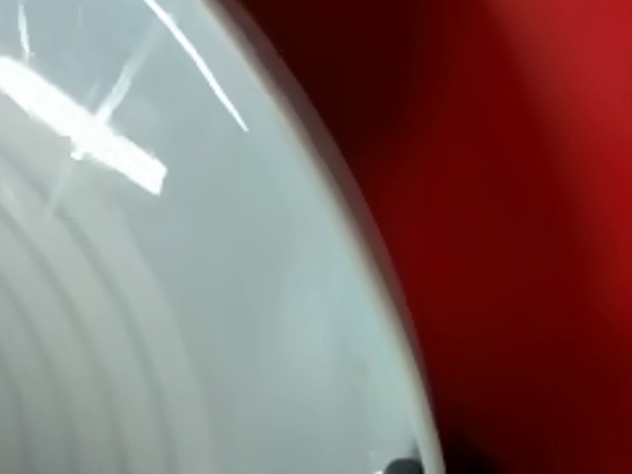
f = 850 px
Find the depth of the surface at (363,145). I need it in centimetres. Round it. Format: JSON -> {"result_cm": 9}
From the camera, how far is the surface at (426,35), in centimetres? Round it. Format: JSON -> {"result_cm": 8}
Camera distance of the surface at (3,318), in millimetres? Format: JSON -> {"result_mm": 131}
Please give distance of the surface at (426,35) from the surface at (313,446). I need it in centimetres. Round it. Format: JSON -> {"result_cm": 6}
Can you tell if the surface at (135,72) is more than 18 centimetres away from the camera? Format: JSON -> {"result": false}
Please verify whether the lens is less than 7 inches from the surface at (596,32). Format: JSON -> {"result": true}
